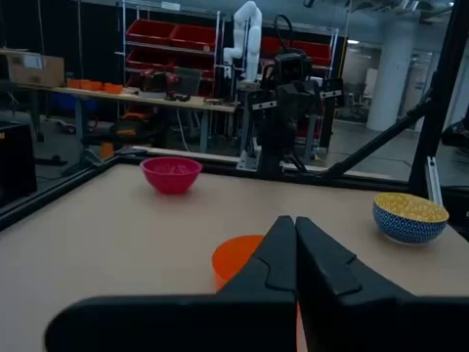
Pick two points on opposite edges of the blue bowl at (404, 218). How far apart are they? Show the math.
Physical size ≈ 11.3 cm
Edges: (374, 207), (441, 230)
Apparent size = √((441 - 374)² + (230 - 207)²) = 71 px
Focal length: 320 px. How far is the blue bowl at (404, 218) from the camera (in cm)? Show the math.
Distance from the camera = focal length · physical size / apparent size = 320 · 11.3 / 71 = 50.9 cm
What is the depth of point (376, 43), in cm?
480.8
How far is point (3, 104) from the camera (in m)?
3.280
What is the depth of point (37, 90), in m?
2.702
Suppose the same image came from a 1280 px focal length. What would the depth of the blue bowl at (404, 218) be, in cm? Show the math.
Distance from the camera = focal length · physical size / apparent size = 1280 · 11.3 / 71 = 203.7 cm
